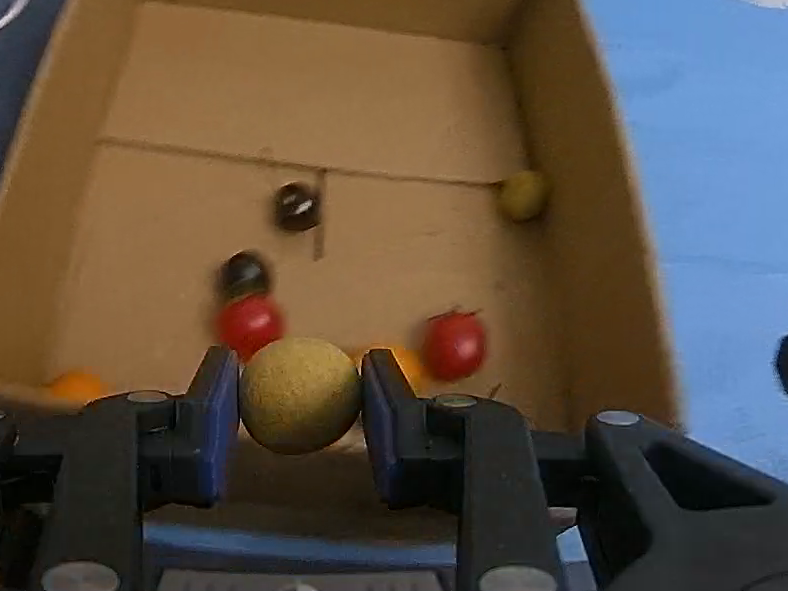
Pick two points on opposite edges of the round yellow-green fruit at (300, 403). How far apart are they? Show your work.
True size ~ 2.2 cm
Edges: (300, 337), (300, 454)
Size in pixels = 454 - 337 = 117 px
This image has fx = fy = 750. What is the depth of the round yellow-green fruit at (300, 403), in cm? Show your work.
Distance = focal length * true size / size in pixels = 750 * 2.2 / 117 = 14.1 cm
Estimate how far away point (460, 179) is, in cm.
44.3
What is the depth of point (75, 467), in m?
0.081
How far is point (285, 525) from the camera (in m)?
0.317
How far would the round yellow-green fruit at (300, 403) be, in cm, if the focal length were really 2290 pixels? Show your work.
Distance = focal length * true size / size in pixels = 2290 * 2.2 / 117 = 43.1 cm
